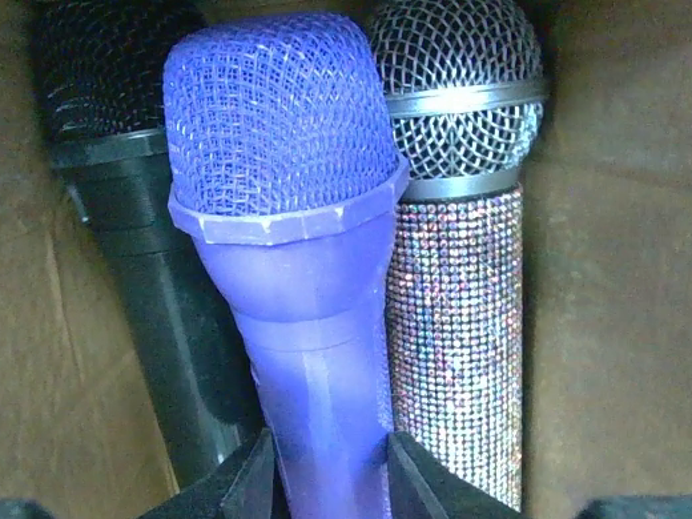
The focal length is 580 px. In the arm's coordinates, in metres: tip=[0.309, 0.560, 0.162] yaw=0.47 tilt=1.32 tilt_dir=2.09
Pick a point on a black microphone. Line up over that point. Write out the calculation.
Black microphone: at (113, 133)
Where the gripper would land: (329, 442)
Gap right in the image: about -0.035 m
Gap up in the image: about 0.047 m
Image right, in the arm's axes = (cos(yaw), sin(yaw)) = (cos(0.47), sin(0.47)) = (0.892, 0.453)
Image up, in the arm's axes = (-sin(yaw), cos(yaw)) = (-0.453, 0.892)
Move = gap right * image right + gap up * image up = -0.035 * (0.892, 0.453) + 0.047 * (-0.453, 0.892) = (-0.053, 0.026) m
New position = tip + move = (0.309, 0.560) + (-0.053, 0.026) = (0.256, 0.586) m
Length of the move = sqrt((-0.053)^2 + 0.026^2) = 0.059 m
Lined up before the move (within 0.02 m)? 0.059 >= 0.02, so no
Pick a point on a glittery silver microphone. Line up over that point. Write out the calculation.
Glittery silver microphone: at (458, 294)
Where the gripper would land: (329, 442)
Gap right in the image: about 0.035 m
Gap up in the image: about 0.025 m
Image right, in the arm's axes = (cos(yaw), sin(yaw)) = (cos(0.47), sin(0.47)) = (0.892, 0.453)
Image up, in the arm's axes = (-sin(yaw), cos(yaw)) = (-0.453, 0.892)
Move = gap right * image right + gap up * image up = 0.035 * (0.892, 0.453) + 0.025 * (-0.453, 0.892) = (0.020, 0.038) m
New position = tip + move = (0.309, 0.560) + (0.020, 0.038) = (0.329, 0.598) m
Length of the move = sqrt(0.020^2 + 0.038^2) = 0.043 m
Lined up before the move (within 0.02 m)? 0.043 >= 0.02, so no
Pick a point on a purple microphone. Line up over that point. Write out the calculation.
Purple microphone: at (284, 160)
Where the gripper would land: (329, 442)
Gap right in the image: about 0.005 m (measured in the arm's xy plane; from this camera angle, the point appears left of the landing spot)
Gap up in the image: about 0.027 m
Image right, in the arm's axes = (cos(yaw), sin(yaw)) = (cos(0.47), sin(0.47)) = (0.892, 0.453)
Image up, in the arm's axes = (-sin(yaw), cos(yaw)) = (-0.453, 0.892)
Move = gap right * image right + gap up * image up = 0.005 * (0.892, 0.453) + 0.027 * (-0.453, 0.892) = (-0.008, 0.026) m
New position = tip + move = (0.309, 0.560) + (-0.008, 0.026) = (0.301, 0.586) m
Length of the move = sqrt((-0.008)^2 + 0.026^2) = 0.027 m
Lined up before the move (within 0.02 m)? 0.027 >= 0.02, so no
